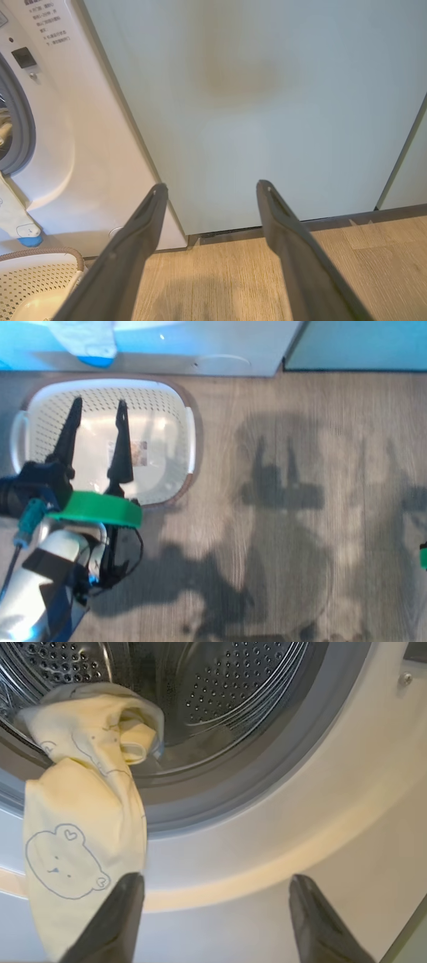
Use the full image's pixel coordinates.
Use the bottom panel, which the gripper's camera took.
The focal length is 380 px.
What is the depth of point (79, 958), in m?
0.08
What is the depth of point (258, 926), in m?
0.38
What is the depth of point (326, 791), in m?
0.30
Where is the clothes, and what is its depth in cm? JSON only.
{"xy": [84, 823], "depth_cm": 29.7}
